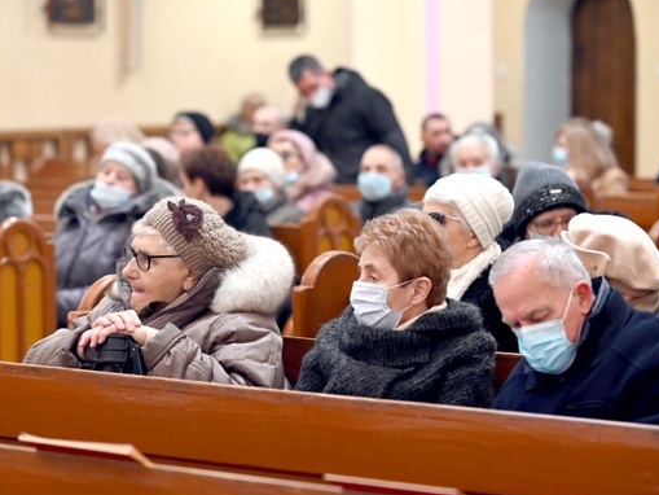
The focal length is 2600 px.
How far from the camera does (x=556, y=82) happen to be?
28.1 metres

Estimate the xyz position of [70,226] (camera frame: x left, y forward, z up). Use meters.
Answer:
(1.17, 11.76, 0.10)

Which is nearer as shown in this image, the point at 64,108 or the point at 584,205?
the point at 584,205

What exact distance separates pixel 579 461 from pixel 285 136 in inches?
416

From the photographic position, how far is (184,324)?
22.9 feet

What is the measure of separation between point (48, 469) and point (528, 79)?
74.6ft

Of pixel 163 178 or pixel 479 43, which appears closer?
pixel 163 178

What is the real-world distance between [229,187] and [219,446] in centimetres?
612

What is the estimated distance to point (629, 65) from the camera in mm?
26898

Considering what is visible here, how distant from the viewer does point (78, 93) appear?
23373 mm

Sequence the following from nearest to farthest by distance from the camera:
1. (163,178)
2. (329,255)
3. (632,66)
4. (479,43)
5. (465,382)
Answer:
(465,382) < (329,255) < (163,178) < (479,43) < (632,66)

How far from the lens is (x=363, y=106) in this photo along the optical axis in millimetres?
17625

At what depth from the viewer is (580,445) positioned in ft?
16.0

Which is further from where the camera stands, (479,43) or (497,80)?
(497,80)

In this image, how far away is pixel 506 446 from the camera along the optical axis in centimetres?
505

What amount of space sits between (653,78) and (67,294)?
15088mm

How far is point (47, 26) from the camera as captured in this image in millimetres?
22910

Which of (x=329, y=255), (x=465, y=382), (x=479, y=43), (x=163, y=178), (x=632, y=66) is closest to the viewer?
(x=465, y=382)

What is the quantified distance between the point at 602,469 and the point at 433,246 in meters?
1.64

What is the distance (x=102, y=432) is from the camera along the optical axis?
5.88 m

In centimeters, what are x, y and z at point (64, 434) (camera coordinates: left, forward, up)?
(61, 599, -43)

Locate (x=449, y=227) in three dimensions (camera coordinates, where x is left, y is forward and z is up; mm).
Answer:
(-364, 7874, 61)

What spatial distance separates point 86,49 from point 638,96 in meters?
5.80
